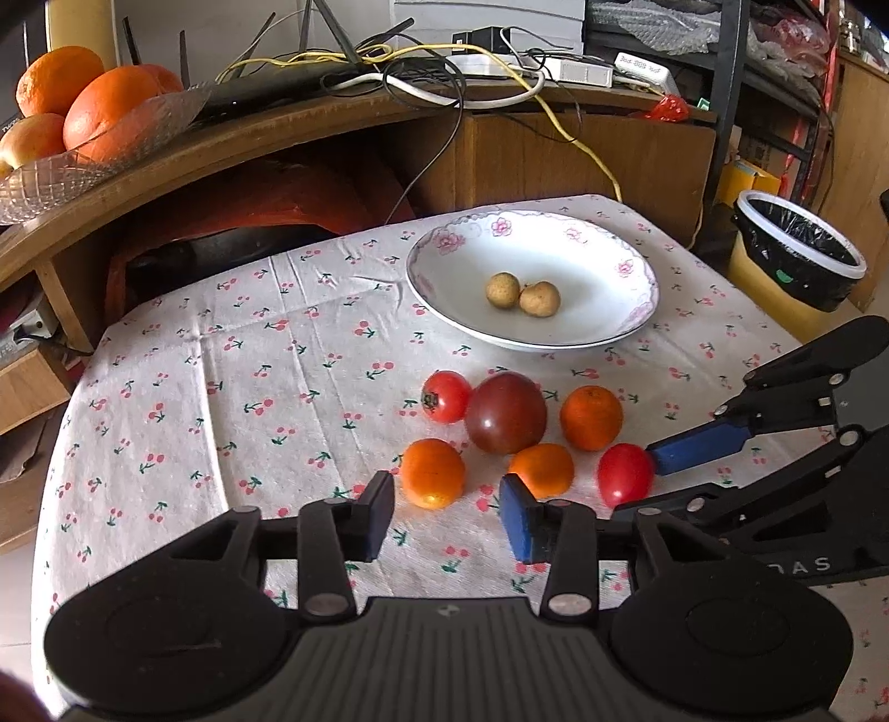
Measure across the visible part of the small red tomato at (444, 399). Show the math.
Real size ~ 2.8 cm
Opposite edges: (437, 422), (453, 371)
Size in pixels = sqrt((453 - 437)**2 + (422 - 371)**2) = 53 px
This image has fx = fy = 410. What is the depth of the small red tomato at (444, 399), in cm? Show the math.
Depth = focal length * real size / size in pixels = 410 * 2.8 / 53 = 21.7 cm
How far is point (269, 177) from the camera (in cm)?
36.3
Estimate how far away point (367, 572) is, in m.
0.167
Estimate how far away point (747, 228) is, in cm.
47.8
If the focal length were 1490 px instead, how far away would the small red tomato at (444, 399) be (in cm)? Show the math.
Depth = focal length * real size / size in pixels = 1490 * 2.8 / 53 = 78.7 cm
